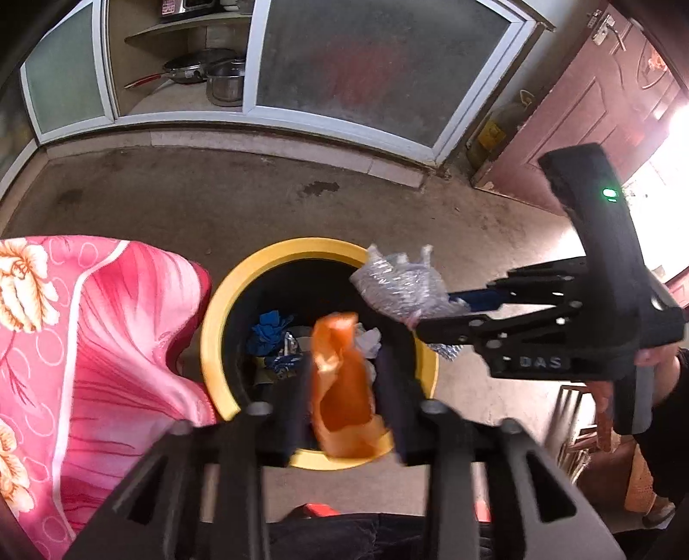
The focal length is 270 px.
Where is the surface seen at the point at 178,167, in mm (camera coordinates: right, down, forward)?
(-521, -395, 651)

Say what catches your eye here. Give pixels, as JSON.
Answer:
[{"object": "orange wrapper", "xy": [340, 388]}]

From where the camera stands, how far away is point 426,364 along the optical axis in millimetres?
301

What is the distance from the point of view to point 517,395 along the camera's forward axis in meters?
0.622

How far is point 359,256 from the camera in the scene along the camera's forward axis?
34.1cm

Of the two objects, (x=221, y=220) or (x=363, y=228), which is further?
(x=363, y=228)

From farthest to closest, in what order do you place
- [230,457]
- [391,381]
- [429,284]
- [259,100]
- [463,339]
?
[259,100]
[429,284]
[463,339]
[391,381]
[230,457]

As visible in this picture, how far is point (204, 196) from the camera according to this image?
2.075ft

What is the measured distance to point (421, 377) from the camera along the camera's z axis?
0.298m

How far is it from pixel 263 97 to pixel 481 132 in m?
1.035

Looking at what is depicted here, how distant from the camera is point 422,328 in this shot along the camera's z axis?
173mm

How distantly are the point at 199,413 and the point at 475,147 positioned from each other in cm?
140.7

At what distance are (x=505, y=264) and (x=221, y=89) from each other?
44.38 inches

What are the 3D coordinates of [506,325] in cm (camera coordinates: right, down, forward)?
(8.4, 1.7, 11.7)

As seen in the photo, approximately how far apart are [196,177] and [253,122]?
9.35 inches

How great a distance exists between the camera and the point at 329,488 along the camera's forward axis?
42.6 centimetres

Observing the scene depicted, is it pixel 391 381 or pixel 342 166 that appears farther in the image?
pixel 342 166

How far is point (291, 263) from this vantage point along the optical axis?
1.071ft
